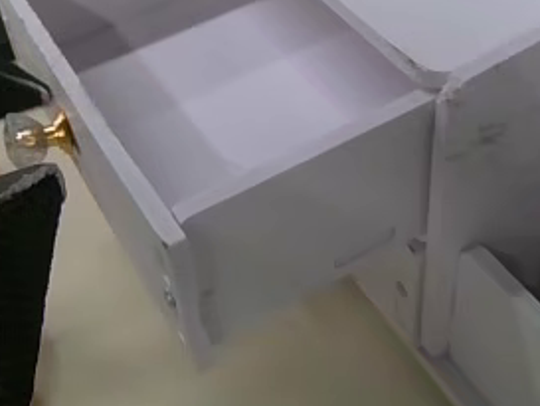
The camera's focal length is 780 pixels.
* **depth reading for the point at 22,86 (cm):** 23
* **the point at 459,56 distance from lens (cm):** 18
* **camera depth of the point at 230,256 (cm):** 17
* **true distance the point at 398,181 to the point at 230,256 (cm):** 5
* **the point at 34,286 camera depth (cm):** 9
